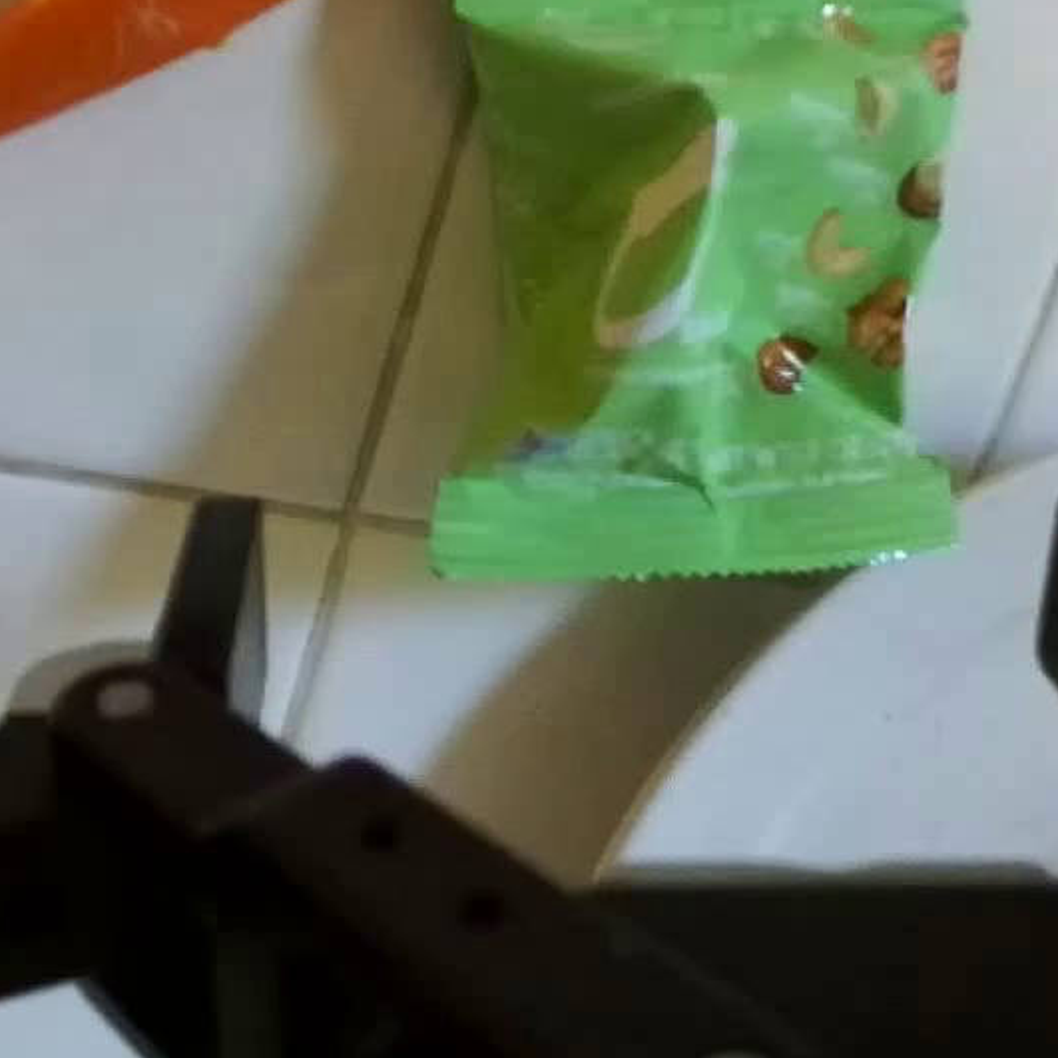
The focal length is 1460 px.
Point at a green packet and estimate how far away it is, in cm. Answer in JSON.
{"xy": [718, 46], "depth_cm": 18.9}
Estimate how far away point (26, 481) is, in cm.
20.1
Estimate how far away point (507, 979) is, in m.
0.08
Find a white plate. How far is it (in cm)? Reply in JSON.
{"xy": [895, 750], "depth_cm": 25.0}
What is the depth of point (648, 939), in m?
0.08
